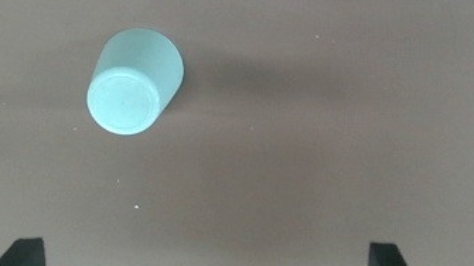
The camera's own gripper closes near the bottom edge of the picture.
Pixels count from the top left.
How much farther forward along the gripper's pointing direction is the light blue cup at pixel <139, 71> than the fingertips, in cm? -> roughly 25.8 cm
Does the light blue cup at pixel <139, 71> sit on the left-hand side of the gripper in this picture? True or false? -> true
